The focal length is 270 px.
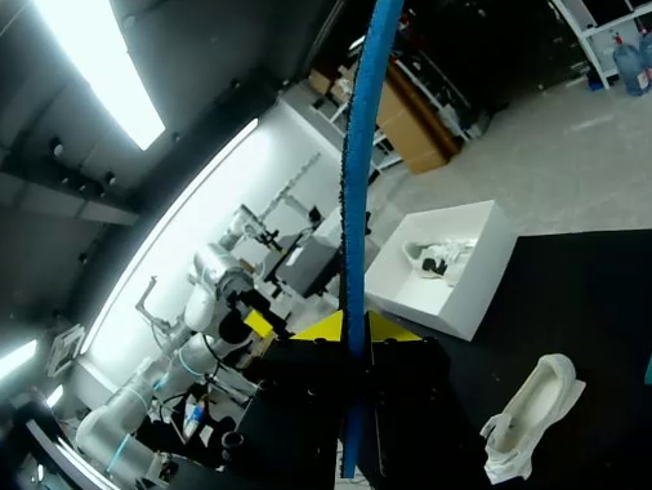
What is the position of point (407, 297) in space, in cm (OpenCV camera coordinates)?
(25.4, 16.9, 82.6)

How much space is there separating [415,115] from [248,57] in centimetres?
304.0

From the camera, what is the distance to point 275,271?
112.82 inches

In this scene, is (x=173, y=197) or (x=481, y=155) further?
(x=173, y=197)

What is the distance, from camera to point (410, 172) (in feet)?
13.03

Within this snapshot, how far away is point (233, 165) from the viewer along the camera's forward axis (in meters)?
4.56

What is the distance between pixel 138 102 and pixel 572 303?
2.33 meters

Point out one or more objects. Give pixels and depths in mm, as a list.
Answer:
- insole (361, 195): 77 mm
- sneaker (530, 415): 261 mm

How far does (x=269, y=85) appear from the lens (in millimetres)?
4620

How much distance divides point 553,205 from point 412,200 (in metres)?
1.99

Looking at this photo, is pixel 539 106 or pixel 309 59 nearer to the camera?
pixel 539 106

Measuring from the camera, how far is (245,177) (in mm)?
4610

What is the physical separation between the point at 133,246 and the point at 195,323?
4701 mm

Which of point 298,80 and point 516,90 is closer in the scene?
point 516,90

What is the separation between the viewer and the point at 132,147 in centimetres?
302.8

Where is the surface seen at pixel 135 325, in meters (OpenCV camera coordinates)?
(-3.454, 1.534, 3.904)

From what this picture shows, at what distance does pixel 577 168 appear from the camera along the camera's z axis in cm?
122.4

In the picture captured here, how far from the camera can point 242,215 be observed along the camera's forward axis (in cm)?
165.8
